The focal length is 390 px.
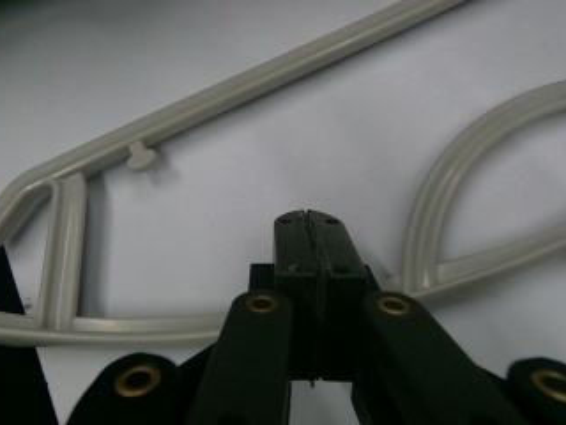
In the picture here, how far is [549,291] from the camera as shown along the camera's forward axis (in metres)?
0.108

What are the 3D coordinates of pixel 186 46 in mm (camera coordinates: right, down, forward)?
(-43, -74, 170)

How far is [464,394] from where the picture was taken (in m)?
0.053

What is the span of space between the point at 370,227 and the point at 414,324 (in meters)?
0.072

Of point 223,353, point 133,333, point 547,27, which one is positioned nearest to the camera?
point 223,353

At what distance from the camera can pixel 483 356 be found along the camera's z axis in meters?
0.110

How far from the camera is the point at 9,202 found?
0.132 metres

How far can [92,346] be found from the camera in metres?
0.108

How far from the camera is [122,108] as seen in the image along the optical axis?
0.162 meters

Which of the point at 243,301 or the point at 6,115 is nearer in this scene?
the point at 243,301

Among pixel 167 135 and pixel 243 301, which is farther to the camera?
pixel 167 135

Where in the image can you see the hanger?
(246, 87)

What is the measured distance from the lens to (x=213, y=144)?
6.07 inches

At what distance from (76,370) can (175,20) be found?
15.2 centimetres

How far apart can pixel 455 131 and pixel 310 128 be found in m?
0.054

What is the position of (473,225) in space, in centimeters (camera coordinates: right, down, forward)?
(6.5, 0.5, 13.5)

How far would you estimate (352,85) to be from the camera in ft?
0.514

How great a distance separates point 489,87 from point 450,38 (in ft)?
0.090
